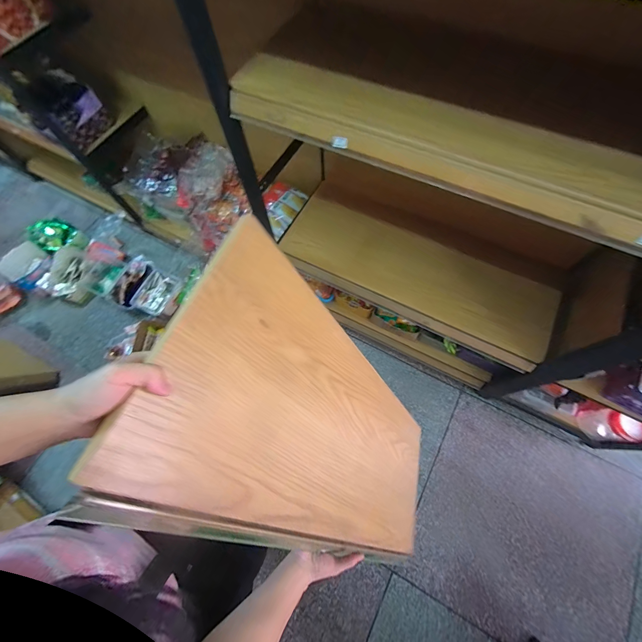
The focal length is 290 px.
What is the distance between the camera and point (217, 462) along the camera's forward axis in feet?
1.07

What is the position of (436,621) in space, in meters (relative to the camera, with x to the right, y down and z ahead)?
(0.373, 0.972, 0.934)

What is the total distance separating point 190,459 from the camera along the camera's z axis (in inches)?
12.02

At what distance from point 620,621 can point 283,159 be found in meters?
1.75

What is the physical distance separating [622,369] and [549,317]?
8.00 inches

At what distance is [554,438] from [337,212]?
3.744 ft

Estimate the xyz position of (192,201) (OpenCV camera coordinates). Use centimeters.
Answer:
(-52.3, -48.6, 117.7)

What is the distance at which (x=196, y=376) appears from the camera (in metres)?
0.32

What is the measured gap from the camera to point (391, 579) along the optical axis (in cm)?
97.4

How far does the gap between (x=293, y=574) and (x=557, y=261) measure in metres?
0.89

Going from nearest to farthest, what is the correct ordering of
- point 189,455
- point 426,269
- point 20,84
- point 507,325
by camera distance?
point 189,455 < point 507,325 < point 426,269 < point 20,84

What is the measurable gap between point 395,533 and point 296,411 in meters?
0.51

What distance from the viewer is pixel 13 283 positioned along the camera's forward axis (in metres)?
1.21

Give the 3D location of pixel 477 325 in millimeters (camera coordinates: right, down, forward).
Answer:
(462, 13, 852)

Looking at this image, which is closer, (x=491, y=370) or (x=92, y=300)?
(x=491, y=370)

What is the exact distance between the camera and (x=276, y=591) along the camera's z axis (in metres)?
0.43

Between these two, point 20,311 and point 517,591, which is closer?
point 517,591

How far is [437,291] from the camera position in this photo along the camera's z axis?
0.91 meters

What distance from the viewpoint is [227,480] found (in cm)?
33.3

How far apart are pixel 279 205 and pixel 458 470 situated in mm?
1206

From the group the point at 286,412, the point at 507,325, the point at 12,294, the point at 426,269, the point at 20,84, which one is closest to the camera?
the point at 286,412

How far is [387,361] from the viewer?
1.23 meters
